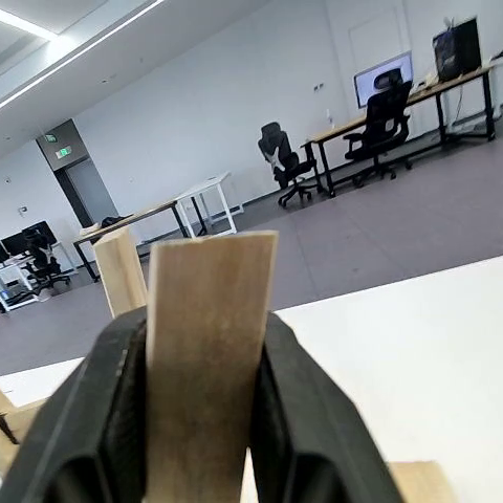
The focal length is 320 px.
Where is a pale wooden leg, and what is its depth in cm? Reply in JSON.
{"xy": [209, 283], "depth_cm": 6.4}
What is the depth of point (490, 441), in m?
0.217
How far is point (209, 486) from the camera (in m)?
0.074
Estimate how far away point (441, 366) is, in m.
0.283
